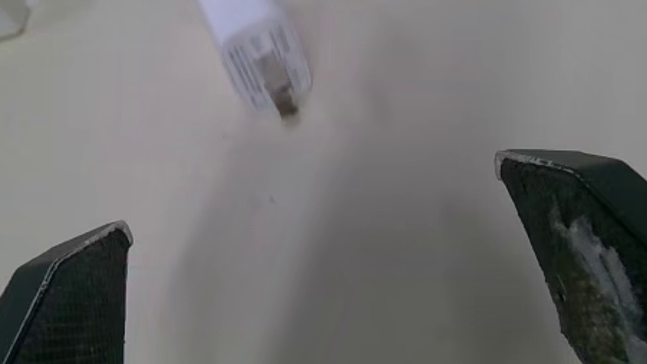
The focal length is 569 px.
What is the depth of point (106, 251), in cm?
9.3
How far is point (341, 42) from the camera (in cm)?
17.8
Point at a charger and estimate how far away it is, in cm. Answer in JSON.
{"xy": [247, 45], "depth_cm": 15.8}
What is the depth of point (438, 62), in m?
0.167
